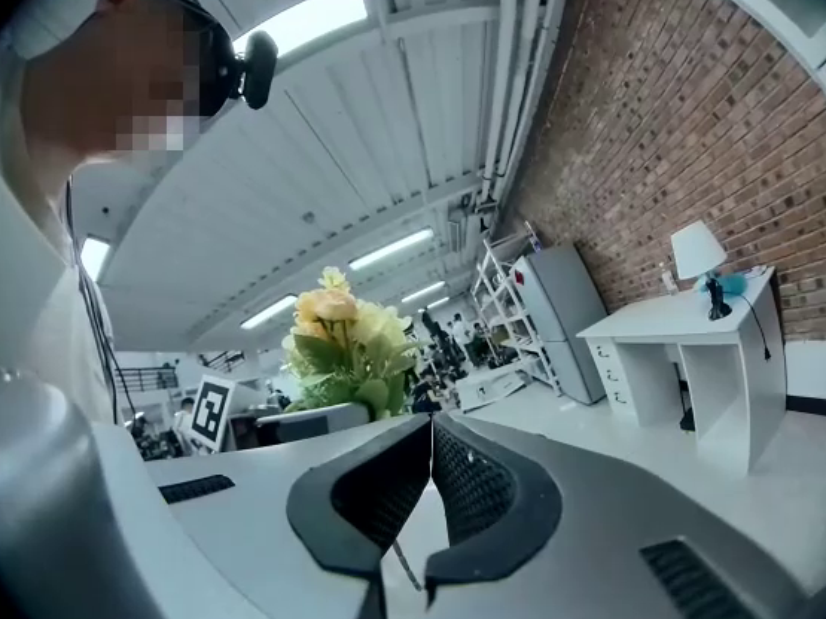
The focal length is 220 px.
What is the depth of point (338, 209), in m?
2.298
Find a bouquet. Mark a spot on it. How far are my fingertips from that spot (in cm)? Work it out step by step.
Where the fingertips would meet: pixel (417, 412), depth ≈ 10.7 cm
Bouquet: pixel (341, 338), depth ≈ 19.5 cm
Forward = object depth - fingertip depth = 19.5 - 10.7 = 8.8 cm
Right of the fingertips ≈ -7.5 cm
Down from the fingertips ≈ -2.4 cm
Straight-line distance = sqrt(forward^2 + right^2 + down^2) = sqrt(8.8^2 + (-7.5)^2 + (-2.4)^2) = 11.8 cm
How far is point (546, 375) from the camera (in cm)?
242.0
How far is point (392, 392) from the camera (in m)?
0.198
